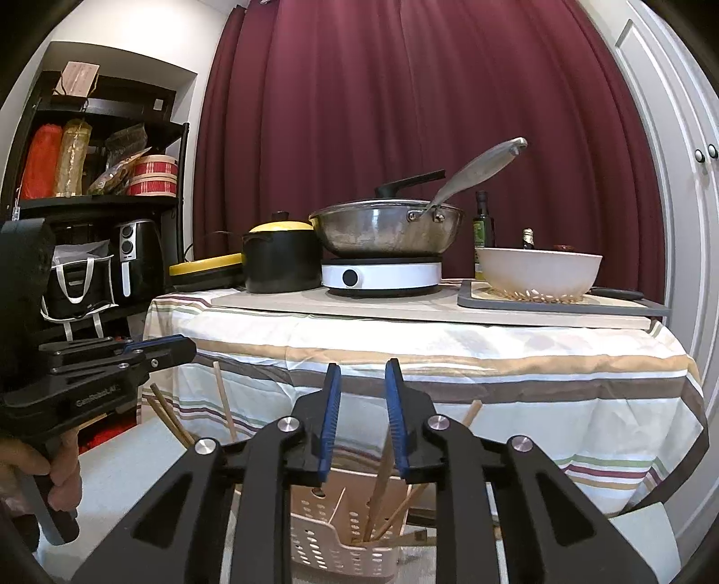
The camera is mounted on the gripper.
Input: Need depth of the spot at pixel (547, 297) from the camera. Report lengths in centimetres.
Output: around 34.0 cm
Input: quick q: the spot at pixel (466, 184) under 15 cm from the cam? (yes/no)
Output: no
Input: Check whether the spot at pixel (405, 519) lies at a greater depth than the spot at pixel (575, 254). (yes/no)
Output: no
Input: Tell me the distance from the camera to the spot at pixel (250, 116). Report lengths in centimetres.
Output: around 94.4 cm
Input: How far away does the spot at pixel (574, 293) sit from the point where this was shot in centimetres?
Output: around 32.8 cm
Input: how far between the spot at pixel (294, 296) and the spot at pixel (547, 297)
Report lengths in centimetres.
Output: around 47.9 cm
Input: How far does the spot at pixel (294, 296) lie from the point of view of this shot in centimetres?
Output: around 57.7 cm
